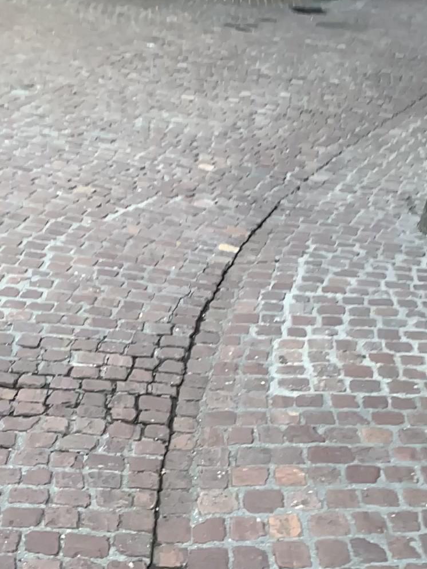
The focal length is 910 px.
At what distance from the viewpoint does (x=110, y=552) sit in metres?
2.21

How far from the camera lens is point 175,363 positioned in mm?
3166

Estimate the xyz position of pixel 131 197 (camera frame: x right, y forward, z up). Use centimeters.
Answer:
(-42, 483, 46)

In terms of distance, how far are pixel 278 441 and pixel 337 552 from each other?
53cm

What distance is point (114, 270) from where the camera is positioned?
155 inches

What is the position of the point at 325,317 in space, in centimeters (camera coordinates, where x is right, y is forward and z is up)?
(44, 356, -13)

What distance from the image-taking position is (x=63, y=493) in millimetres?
2428

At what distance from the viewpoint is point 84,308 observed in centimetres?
355

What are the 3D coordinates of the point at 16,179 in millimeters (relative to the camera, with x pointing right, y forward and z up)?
(-1036, 4891, 548)

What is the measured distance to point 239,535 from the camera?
90.0 inches

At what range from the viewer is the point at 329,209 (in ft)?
16.0

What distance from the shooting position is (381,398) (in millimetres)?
2932

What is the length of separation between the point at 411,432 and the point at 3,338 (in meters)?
1.47

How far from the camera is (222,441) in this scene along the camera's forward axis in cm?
270
